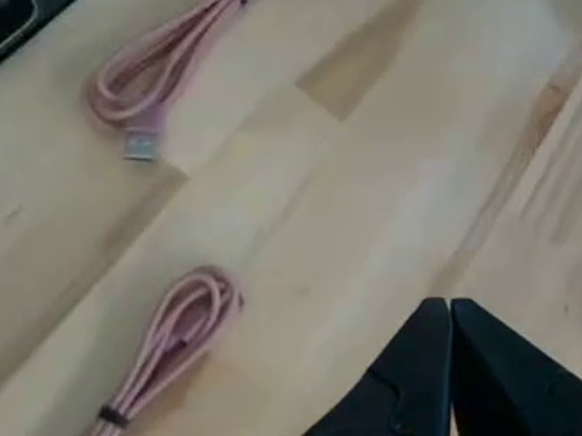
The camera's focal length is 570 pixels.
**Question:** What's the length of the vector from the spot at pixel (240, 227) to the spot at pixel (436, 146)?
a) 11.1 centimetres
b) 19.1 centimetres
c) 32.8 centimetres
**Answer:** a

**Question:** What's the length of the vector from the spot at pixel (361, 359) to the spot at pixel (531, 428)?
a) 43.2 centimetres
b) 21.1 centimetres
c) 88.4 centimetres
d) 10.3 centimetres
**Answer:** b

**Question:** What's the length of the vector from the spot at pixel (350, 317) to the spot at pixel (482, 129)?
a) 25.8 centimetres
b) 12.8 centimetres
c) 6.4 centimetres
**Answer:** b

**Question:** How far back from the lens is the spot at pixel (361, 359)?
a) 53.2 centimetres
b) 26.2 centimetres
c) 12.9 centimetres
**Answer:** b

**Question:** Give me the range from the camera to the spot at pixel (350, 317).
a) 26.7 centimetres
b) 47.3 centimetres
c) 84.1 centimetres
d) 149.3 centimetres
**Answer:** a

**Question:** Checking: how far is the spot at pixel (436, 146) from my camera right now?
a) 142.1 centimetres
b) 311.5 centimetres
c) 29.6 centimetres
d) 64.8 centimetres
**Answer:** c

